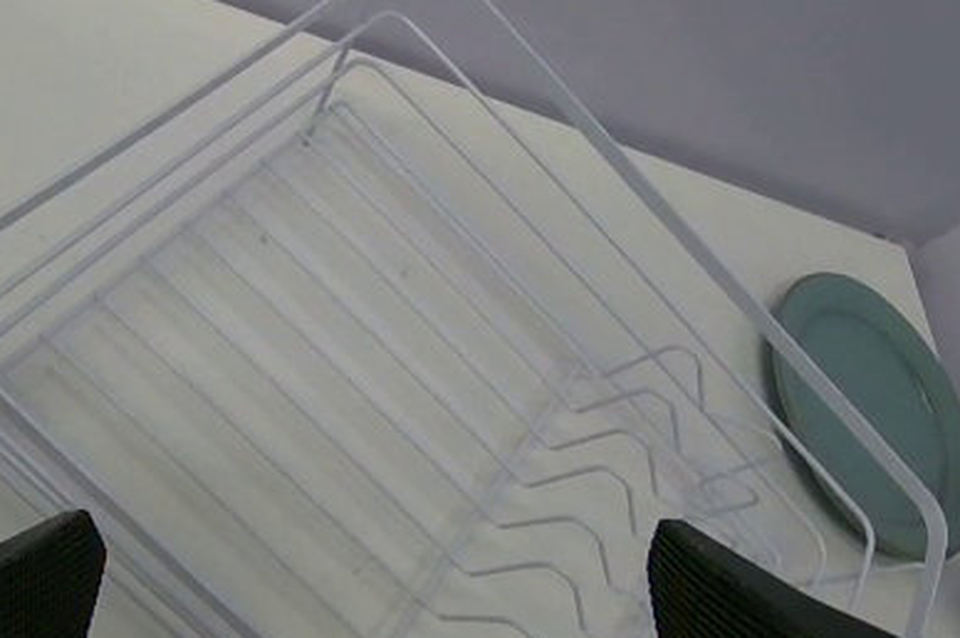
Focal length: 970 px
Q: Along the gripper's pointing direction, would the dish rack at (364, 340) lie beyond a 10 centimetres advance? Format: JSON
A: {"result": true}
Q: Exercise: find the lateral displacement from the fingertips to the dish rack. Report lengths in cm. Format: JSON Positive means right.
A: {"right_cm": -1.9}
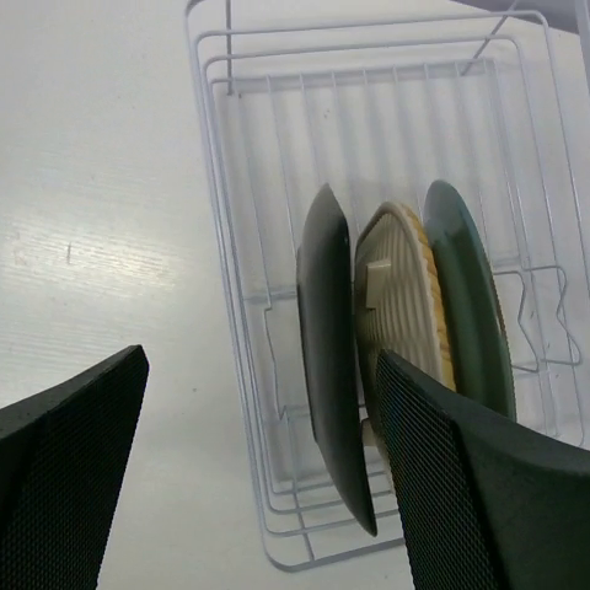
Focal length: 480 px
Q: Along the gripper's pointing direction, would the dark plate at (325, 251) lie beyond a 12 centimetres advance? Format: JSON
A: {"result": false}
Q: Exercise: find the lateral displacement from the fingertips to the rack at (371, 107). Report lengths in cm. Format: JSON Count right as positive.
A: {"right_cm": 8.9}
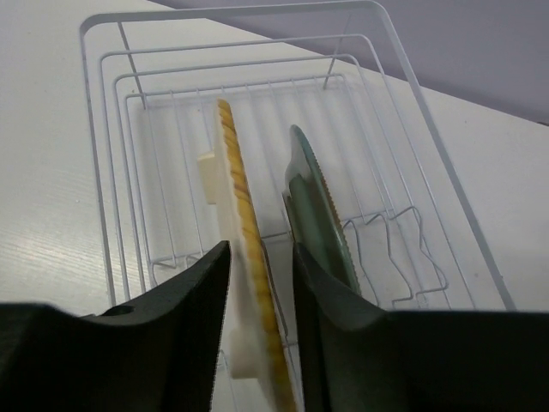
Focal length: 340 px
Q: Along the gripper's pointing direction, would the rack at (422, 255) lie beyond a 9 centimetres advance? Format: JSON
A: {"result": true}
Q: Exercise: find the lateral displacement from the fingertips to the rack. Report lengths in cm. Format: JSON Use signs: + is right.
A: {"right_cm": 18.1}
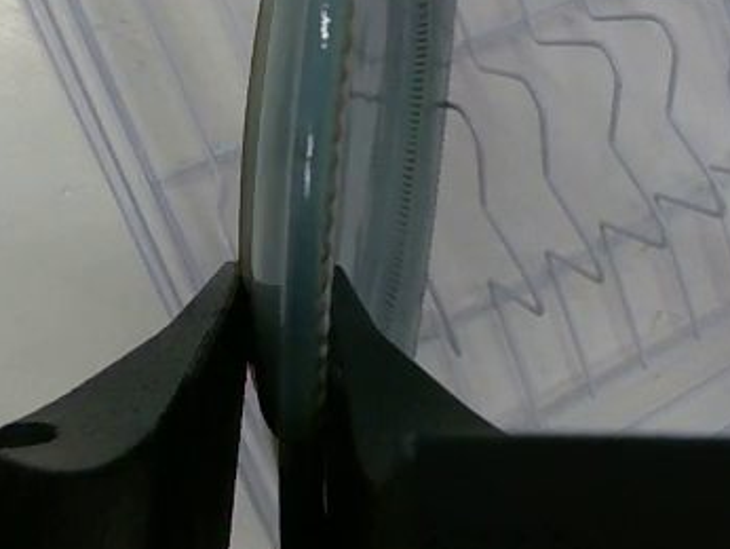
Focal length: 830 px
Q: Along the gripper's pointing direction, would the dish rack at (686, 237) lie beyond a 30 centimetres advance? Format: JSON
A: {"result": false}
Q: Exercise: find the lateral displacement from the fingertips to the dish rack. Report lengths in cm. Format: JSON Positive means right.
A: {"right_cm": 18.4}
